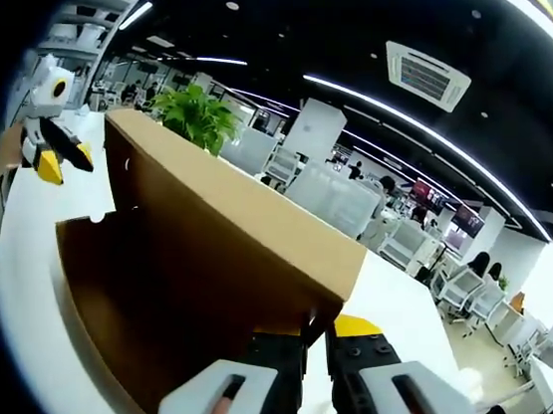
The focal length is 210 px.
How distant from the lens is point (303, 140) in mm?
5466

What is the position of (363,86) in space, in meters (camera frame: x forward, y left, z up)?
(2.889, -1.363, 2.078)

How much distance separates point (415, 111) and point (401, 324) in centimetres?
346.5

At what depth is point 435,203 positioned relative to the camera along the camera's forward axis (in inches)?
98.28

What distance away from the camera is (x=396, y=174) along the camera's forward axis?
4303 mm

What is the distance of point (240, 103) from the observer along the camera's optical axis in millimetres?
5033

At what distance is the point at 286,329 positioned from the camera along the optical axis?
0.265ft

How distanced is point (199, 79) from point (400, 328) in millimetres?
6611

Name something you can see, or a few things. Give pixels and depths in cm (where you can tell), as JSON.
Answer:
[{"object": "lid", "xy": [243, 225]}, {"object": "box", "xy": [143, 305], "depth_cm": 22.9}]

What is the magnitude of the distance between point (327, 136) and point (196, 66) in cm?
442.6

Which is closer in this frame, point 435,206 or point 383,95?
point 435,206

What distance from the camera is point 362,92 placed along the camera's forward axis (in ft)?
10.203

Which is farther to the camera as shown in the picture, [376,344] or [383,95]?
[383,95]

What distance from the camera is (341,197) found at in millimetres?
1055

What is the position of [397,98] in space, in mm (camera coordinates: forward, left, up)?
(2596, -1820, 1785)

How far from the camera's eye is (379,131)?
442.8cm

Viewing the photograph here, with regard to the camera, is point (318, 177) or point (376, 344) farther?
point (318, 177)

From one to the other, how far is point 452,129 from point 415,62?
5.257ft
